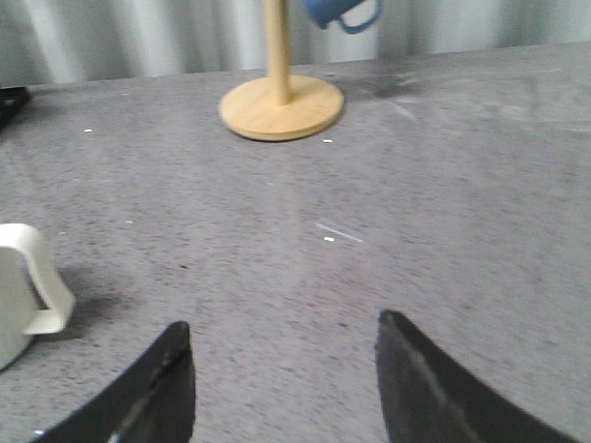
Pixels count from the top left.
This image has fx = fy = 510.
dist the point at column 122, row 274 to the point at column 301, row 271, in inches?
The distance is about 5.0 in.

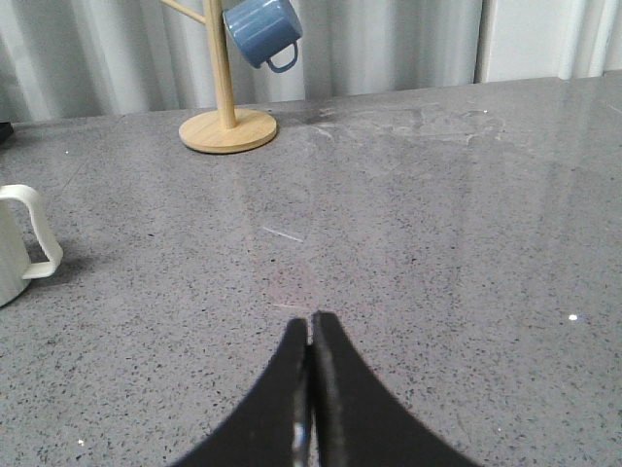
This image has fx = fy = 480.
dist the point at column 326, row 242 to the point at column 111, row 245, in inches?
The distance is about 7.5 in.

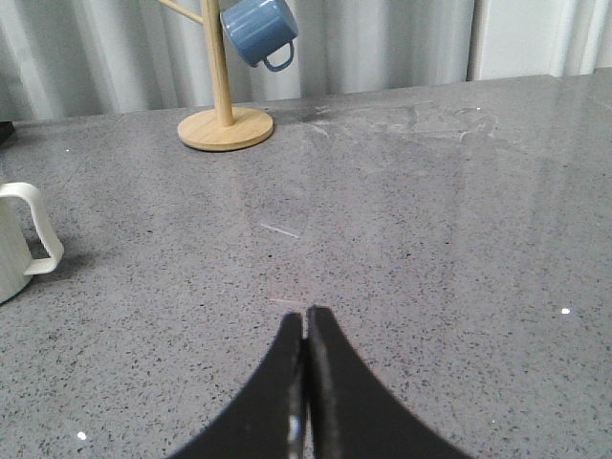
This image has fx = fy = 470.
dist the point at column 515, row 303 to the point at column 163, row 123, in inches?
The distance is about 21.0 in.

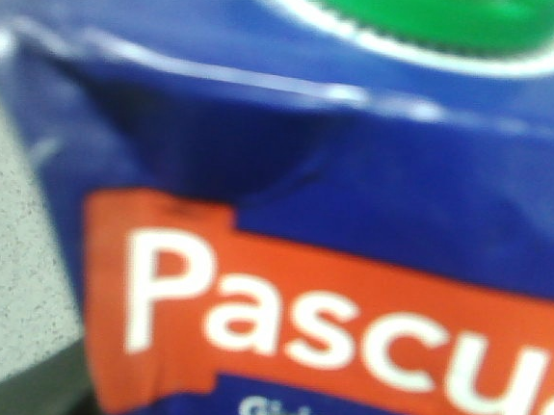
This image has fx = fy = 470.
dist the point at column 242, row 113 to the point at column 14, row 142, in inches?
The distance is about 12.4 in.

